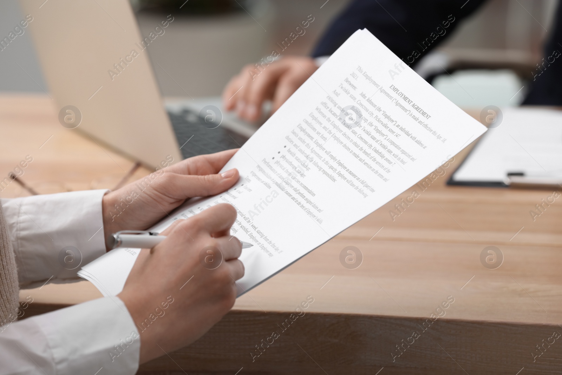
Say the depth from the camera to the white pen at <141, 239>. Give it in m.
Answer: 0.530 meters from the camera.
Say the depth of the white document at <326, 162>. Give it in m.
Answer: 0.568 meters from the camera.
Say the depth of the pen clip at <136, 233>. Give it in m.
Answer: 0.547 meters from the camera.
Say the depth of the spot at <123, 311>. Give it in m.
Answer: 0.519 meters from the camera.
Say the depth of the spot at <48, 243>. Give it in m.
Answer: 0.630 meters from the camera.
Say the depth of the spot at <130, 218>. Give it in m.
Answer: 0.627 meters from the camera.
